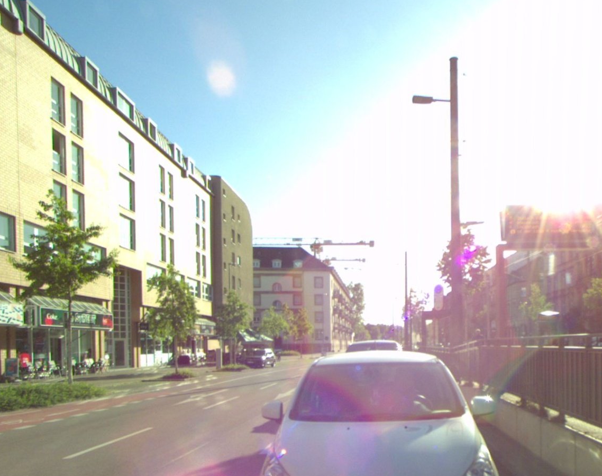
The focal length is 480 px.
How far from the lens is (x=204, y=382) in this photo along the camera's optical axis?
84.6 ft

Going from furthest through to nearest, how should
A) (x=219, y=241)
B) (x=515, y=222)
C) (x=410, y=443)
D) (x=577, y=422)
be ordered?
(x=219, y=241) → (x=515, y=222) → (x=577, y=422) → (x=410, y=443)

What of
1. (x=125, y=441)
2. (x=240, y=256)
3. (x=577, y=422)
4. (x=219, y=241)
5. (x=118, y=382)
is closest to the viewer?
(x=577, y=422)

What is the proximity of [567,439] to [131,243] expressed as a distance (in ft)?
130

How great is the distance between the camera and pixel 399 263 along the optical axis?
43.7m

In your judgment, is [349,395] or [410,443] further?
[349,395]

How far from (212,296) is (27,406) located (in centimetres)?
3762

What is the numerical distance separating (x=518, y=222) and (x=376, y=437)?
622 cm

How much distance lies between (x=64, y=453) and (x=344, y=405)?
616cm

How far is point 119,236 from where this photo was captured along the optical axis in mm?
35420

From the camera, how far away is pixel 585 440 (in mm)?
4256

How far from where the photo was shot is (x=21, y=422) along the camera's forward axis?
13009mm

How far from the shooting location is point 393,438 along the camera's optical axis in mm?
3121

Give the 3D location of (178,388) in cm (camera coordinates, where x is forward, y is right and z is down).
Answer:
(2232, -545, 694)

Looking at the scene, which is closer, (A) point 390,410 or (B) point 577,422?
(B) point 577,422

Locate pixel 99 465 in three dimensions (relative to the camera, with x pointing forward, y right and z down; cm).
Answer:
(735, -303, 347)

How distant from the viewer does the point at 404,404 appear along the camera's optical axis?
13.9 feet

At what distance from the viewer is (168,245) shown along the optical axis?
42.9 metres

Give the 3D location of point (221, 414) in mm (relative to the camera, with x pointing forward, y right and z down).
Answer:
(12205, -1969, 4543)

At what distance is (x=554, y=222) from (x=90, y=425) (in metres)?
11.1

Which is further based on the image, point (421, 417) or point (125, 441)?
point (125, 441)

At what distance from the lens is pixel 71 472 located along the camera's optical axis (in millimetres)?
6981

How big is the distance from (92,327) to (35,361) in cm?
368
